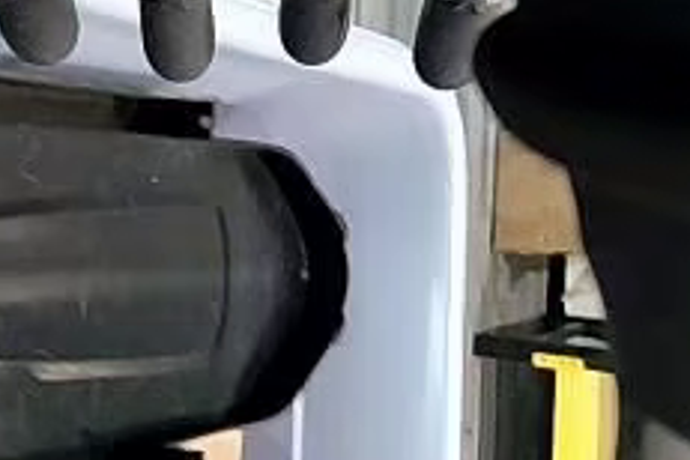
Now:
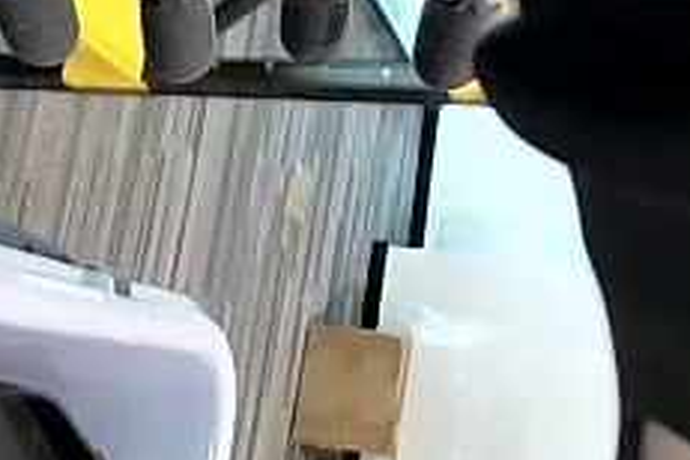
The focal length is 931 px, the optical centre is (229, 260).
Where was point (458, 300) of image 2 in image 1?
hidden
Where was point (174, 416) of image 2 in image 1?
[411, 167]
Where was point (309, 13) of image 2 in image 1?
on the gripper
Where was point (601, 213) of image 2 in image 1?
on the gripper
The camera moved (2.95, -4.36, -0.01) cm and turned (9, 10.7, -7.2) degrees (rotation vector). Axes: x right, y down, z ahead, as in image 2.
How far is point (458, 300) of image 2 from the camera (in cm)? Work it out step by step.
Same point in image 1: hidden, so can't triangulate
Estimated depth ≈ 185.2 cm
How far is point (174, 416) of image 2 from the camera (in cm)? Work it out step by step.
Same point in image 1: (411, 167)
Lens distortion: small
With the camera's turn undone = (411, 167) rotated by (-9, -10.7, 7.2) degrees = (236, 326)
Disparity in y = 326 − 416 = -90 px
Pixels from centre = 326 − 260 = 66 px
Depth = (focal length × move down − pixels from centre × move ahead) / disparity = (931 × (-4.36) − 66 × (-0.01)) / (-90) = (-4059.16 − (-0.66)) / (-90) = -4058.5 / (-90) = 45.1 cm
